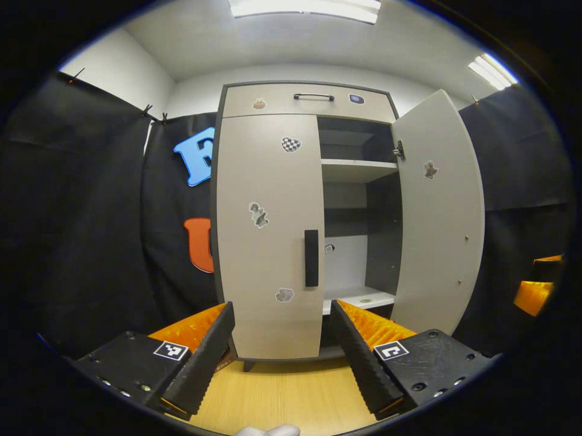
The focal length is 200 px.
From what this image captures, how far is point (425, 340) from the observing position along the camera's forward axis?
0.203ft

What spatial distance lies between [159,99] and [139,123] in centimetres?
82.2

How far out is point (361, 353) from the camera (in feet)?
0.244

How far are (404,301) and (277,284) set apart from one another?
0.365 m

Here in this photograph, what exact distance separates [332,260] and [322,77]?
1725 millimetres

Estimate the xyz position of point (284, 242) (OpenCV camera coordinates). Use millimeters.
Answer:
(-16, 64, 438)

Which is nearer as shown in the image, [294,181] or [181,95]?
[294,181]

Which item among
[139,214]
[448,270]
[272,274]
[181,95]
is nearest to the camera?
[448,270]

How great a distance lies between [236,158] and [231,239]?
0.711 feet

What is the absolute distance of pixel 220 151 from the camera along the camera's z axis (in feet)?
1.401

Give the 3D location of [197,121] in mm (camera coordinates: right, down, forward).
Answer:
(-536, -640, 898)

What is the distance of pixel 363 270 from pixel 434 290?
0.438m

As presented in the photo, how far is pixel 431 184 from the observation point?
0.349 m

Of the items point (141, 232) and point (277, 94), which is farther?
point (141, 232)

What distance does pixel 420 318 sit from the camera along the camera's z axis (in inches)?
13.68

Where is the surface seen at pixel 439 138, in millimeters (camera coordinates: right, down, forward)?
(319, -194, 292)

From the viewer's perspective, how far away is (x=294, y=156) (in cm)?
44.6

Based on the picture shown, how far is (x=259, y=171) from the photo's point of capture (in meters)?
0.436

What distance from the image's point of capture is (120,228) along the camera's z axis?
0.629 m

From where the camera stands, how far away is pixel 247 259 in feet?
1.408

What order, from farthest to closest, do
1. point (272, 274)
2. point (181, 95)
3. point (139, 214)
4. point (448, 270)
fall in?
point (181, 95)
point (139, 214)
point (272, 274)
point (448, 270)

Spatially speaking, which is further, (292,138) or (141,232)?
(141,232)

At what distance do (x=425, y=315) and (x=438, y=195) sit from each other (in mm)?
323
